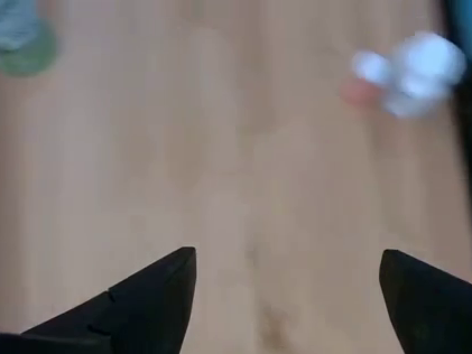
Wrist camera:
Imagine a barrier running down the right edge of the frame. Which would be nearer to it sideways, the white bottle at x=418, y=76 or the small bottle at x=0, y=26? the white bottle
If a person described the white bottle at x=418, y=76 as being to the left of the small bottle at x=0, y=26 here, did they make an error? yes
